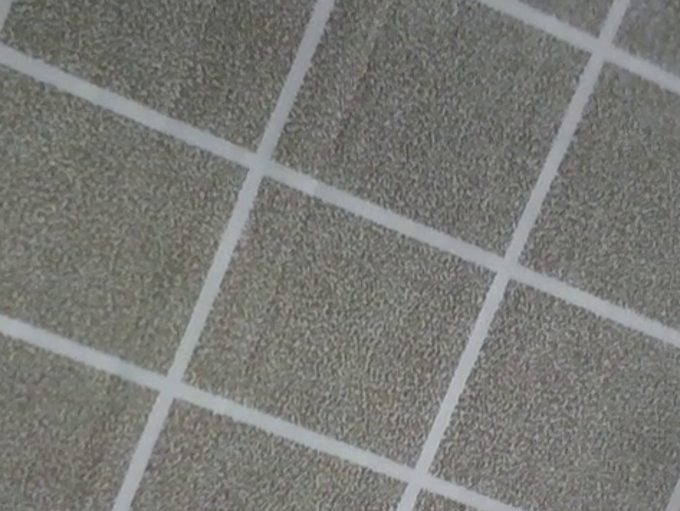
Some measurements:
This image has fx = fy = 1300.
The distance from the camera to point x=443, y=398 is 22.6cm.
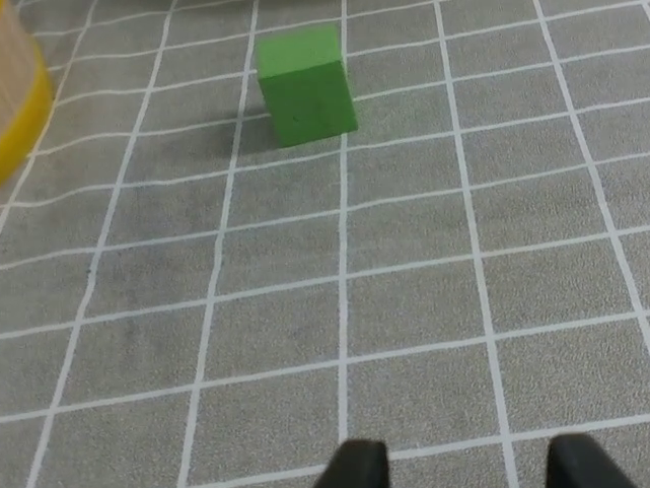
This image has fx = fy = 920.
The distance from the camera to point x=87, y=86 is 49.4cm.
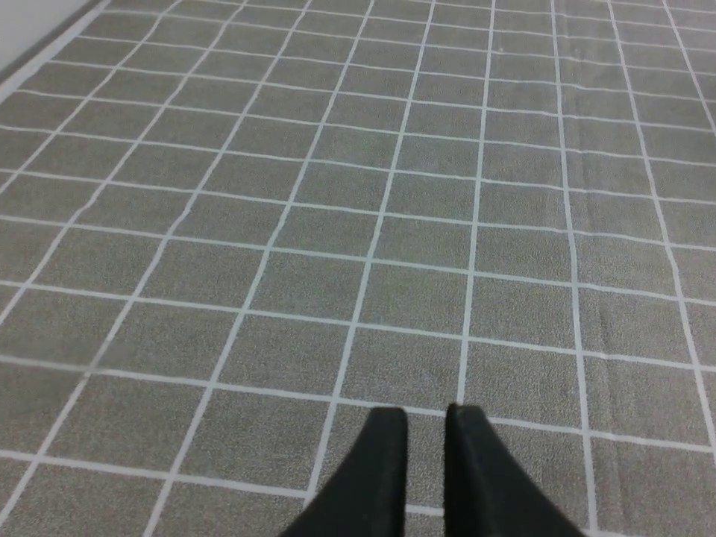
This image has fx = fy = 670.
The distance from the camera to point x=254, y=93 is 44.0cm.
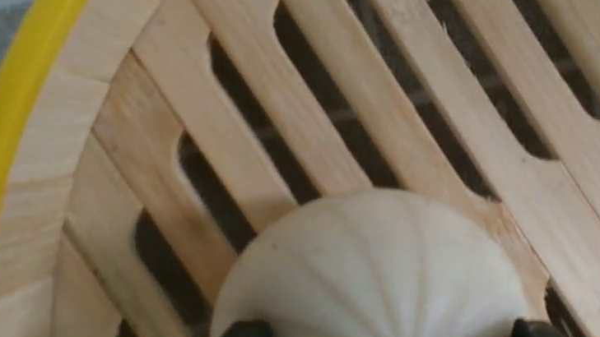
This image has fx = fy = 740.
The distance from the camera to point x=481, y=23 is 14.0cm.
